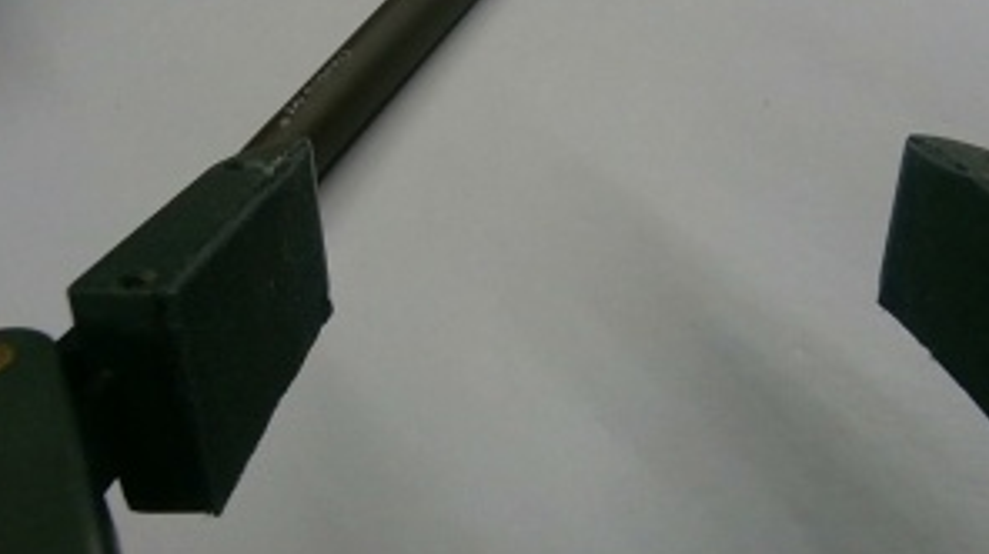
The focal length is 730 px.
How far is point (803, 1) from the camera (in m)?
0.195
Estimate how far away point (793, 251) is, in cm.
15.8
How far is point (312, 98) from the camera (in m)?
0.198
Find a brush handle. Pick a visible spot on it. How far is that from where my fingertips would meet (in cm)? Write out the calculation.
Where the fingertips would meet: at (610, 235), depth ≈ 11.2 cm
Brush handle: at (325, 115), depth ≈ 19.6 cm
Forward = object depth - fingertip depth = 19.6 - 11.2 = 8.4 cm
Right of the fingertips ≈ -7.0 cm
Down from the fingertips ≈ -2.8 cm
Total distance = √(forward² + right² + down²) = √(8.4² + (-7.0)² + (-2.8)²) = 11.3 cm
